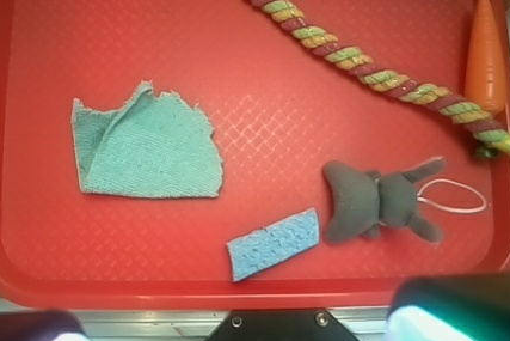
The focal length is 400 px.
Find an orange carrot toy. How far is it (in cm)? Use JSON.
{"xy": [484, 53], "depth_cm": 28.6}
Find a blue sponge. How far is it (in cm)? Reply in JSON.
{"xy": [275, 245], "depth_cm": 27.2}
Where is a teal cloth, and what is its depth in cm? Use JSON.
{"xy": [148, 147], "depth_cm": 28.0}
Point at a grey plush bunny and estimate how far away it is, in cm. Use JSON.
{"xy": [376, 202], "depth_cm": 26.6}
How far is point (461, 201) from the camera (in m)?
0.30
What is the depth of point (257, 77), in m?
0.30
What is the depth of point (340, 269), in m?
0.29
